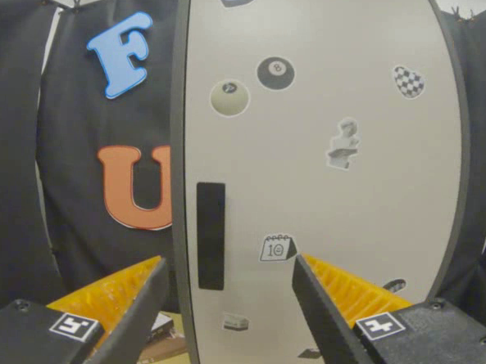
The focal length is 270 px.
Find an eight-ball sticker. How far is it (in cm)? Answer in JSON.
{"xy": [276, 74], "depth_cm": 28.4}
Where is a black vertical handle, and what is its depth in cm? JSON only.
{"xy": [211, 234], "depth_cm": 30.7}
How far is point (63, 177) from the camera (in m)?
0.920
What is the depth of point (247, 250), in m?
0.303
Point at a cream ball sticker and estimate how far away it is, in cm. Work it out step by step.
Location: (229, 97)
Edge pixels: (209, 98), (250, 98)
Apparent span = 250 - 209 = 41 px
Actual span ≈ 4.6 cm
Distance = focal length * actual span / apparent span = 270 * 4.6 / 41 = 30.3 cm
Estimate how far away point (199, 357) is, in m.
0.338
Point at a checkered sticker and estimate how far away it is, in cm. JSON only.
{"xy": [407, 81], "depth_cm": 25.7}
